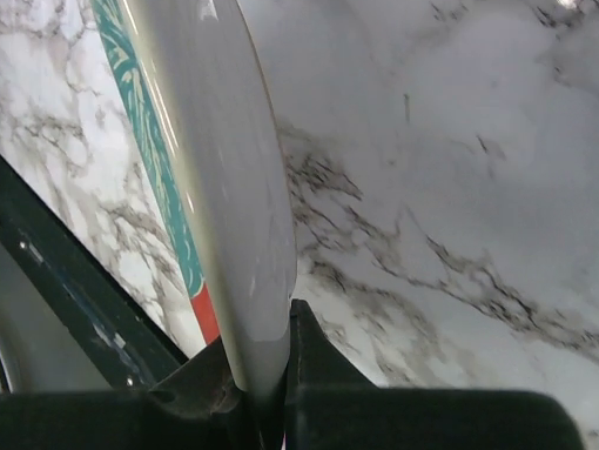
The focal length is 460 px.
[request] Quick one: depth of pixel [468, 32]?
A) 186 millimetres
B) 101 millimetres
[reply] A)
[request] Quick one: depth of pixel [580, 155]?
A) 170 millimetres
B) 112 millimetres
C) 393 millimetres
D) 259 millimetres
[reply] A)
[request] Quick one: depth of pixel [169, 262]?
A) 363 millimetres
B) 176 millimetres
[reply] A)
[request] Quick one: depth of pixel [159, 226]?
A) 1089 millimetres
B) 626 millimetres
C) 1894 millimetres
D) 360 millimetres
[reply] D)
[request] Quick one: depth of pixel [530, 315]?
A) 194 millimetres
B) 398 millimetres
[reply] A)
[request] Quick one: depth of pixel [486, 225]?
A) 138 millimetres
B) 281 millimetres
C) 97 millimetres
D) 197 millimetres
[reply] D)
